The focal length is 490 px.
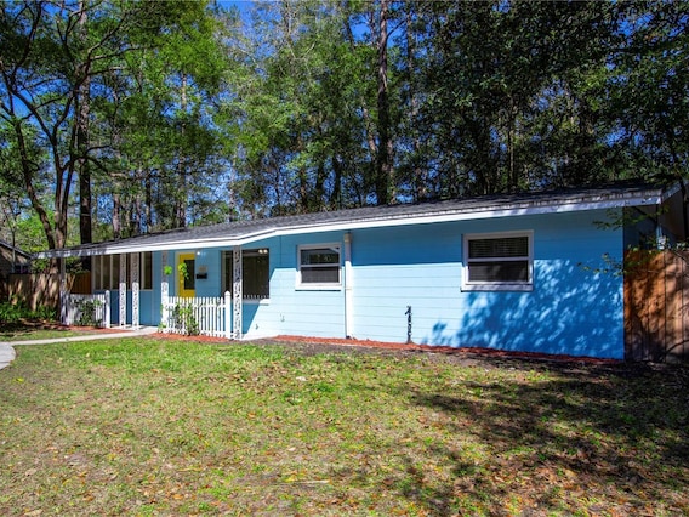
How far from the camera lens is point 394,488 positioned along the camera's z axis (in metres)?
3.47

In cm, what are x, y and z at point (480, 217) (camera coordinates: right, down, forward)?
(245, -73, 877)

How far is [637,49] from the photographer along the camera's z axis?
9936 mm

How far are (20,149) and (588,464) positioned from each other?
19298 mm

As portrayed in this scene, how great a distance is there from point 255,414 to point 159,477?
1618mm

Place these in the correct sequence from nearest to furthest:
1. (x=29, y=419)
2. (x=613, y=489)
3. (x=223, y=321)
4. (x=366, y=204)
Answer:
1. (x=613, y=489)
2. (x=29, y=419)
3. (x=223, y=321)
4. (x=366, y=204)

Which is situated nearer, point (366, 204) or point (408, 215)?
point (408, 215)

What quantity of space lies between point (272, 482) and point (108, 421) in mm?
2456

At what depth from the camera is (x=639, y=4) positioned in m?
9.64

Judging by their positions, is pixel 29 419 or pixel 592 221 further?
pixel 592 221

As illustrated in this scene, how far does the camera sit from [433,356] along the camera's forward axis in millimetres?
8518

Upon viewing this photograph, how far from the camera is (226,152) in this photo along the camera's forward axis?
21.9 metres

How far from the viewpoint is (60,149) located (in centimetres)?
1970

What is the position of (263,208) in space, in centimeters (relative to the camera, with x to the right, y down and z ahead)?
(-461, -289, 2824)

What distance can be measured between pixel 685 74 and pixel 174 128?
16.0m

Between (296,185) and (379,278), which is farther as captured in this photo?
(296,185)

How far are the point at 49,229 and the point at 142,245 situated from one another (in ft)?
25.6

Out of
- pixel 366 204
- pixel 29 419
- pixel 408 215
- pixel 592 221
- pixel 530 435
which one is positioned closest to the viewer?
pixel 530 435

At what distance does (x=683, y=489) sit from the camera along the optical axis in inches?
132

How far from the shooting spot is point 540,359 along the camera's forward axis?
805cm

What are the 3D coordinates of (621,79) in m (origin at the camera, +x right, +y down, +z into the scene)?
(6.98, -4.50, 12.23)

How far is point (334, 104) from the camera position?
78.4 feet

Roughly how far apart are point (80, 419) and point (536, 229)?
7.46m
